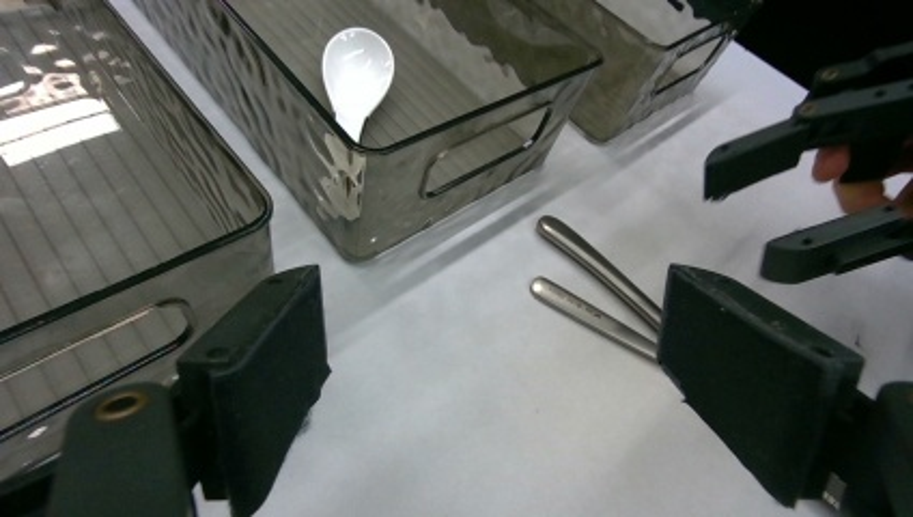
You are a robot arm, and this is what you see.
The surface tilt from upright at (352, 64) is 74 degrees.
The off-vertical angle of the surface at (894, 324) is 90 degrees.
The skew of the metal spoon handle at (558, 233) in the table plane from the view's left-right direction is 42 degrees.
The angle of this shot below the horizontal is 54 degrees.
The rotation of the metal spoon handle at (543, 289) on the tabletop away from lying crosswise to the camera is 29 degrees.
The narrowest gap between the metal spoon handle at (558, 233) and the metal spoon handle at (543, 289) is 8mm.
